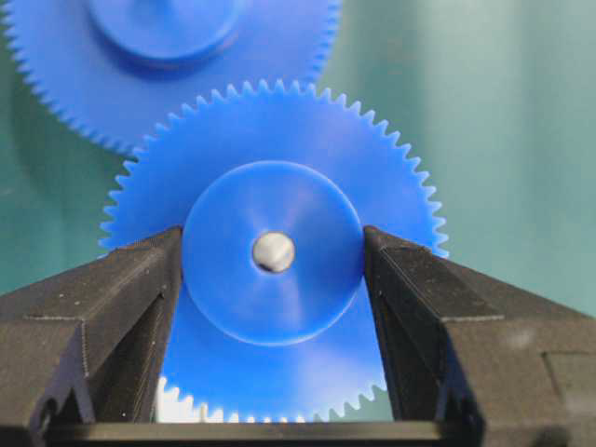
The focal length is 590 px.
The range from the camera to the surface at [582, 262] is 0.244m.
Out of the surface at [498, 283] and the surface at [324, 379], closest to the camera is the surface at [498, 283].
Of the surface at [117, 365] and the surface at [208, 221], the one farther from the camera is the surface at [208, 221].
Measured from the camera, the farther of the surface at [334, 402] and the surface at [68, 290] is the surface at [334, 402].
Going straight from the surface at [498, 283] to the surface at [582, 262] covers 0.149m.
